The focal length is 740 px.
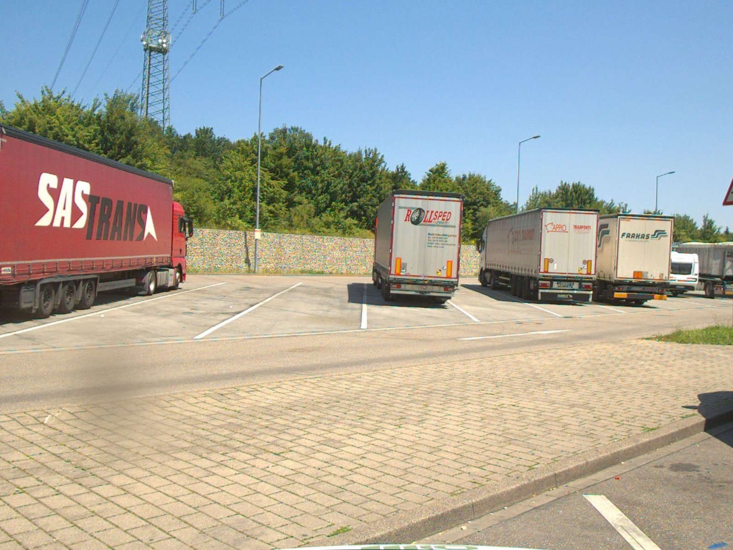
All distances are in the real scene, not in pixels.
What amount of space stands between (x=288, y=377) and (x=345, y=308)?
15116 millimetres

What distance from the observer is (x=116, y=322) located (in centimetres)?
1767

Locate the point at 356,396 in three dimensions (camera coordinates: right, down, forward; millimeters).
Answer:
(-114, 1268, 8146)

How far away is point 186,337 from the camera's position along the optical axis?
51.7 ft

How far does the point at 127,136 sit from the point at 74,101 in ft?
11.7

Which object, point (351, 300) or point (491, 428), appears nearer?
point (491, 428)

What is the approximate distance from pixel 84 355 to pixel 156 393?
14.7 ft

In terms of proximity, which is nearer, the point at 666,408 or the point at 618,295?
the point at 666,408

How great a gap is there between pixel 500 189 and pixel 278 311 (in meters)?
53.9

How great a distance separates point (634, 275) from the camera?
32.7 metres

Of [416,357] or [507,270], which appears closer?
[416,357]

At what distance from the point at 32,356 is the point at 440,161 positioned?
60.7 metres

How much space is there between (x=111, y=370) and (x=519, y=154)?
62.0m

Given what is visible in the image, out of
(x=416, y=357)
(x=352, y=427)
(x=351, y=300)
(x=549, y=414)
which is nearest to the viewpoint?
(x=352, y=427)

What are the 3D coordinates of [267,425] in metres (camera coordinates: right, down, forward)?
(-0.87, 1.25, 6.53)

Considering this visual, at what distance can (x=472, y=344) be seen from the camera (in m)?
14.8

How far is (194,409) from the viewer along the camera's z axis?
7.14 m

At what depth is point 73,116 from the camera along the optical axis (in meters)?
42.8

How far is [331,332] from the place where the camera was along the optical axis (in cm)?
1775

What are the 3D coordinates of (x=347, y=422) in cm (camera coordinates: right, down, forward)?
(-17, 128, 677)

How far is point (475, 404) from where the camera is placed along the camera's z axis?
7813 millimetres

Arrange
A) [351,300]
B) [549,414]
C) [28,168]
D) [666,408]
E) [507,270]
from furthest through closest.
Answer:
[507,270] > [351,300] > [28,168] > [666,408] > [549,414]

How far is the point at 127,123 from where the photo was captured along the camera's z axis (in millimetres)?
44380
